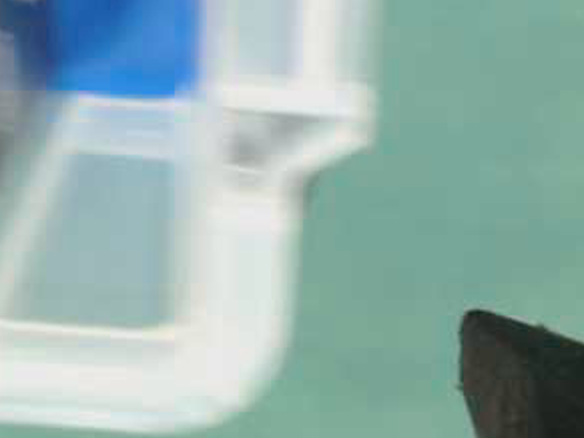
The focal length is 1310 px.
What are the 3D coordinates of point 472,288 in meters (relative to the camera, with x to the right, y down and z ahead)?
(0.053, 0.020, 0.387)

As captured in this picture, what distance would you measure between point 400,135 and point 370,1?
0.039 meters

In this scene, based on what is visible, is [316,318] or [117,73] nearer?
[117,73]

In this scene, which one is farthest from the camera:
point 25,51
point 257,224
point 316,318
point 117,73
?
point 316,318

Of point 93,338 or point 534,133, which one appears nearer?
point 93,338

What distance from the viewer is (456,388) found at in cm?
39.9

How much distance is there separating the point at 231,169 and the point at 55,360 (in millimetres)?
49

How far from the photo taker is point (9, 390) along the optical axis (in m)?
0.226

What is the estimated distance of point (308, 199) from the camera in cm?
37.5

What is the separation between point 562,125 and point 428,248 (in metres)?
0.051

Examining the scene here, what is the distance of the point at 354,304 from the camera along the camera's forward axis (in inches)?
15.26

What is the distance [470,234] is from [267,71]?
191 millimetres

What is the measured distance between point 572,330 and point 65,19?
0.176m

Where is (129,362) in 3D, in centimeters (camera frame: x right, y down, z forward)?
(-2.8, 2.5, 22.5)

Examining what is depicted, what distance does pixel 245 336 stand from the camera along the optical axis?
219 mm

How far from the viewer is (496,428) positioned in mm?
148

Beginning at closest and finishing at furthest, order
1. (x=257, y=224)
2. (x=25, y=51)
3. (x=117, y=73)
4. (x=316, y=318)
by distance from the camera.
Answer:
(x=257, y=224), (x=25, y=51), (x=117, y=73), (x=316, y=318)

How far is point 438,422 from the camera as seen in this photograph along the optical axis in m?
0.402

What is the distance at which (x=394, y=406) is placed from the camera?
40.0 centimetres

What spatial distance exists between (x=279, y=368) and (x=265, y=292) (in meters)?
0.183

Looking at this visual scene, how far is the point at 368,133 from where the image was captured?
14.53 inches

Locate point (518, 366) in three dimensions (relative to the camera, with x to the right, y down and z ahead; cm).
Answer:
(2.4, 1.5, 13.7)
